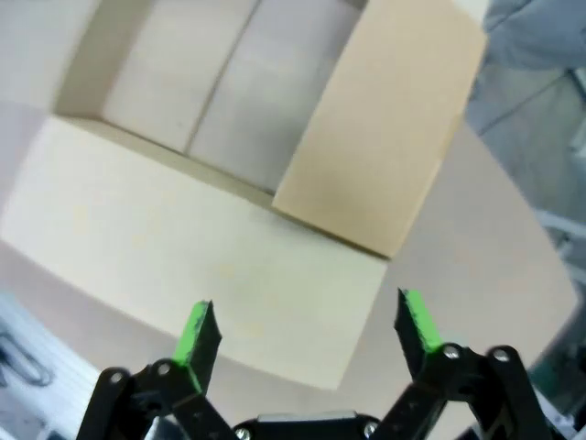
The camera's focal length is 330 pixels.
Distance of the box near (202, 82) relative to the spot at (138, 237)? about 18 cm
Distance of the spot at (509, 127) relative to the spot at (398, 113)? about 145 cm
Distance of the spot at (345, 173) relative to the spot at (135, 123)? about 24 cm
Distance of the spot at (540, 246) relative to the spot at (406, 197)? about 33 cm
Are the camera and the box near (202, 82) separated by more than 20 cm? yes
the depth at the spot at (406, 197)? about 26 cm
